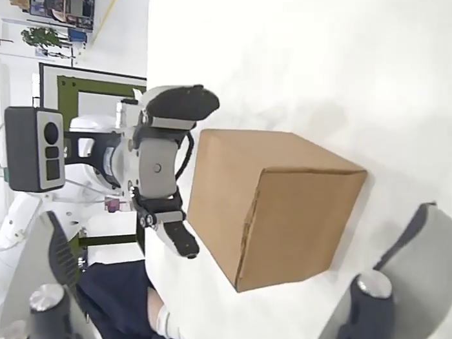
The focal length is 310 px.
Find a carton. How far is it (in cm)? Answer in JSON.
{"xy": [270, 204], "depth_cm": 17.3}
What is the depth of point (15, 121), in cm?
22.3
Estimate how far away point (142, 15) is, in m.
2.699
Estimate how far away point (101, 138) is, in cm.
30.6
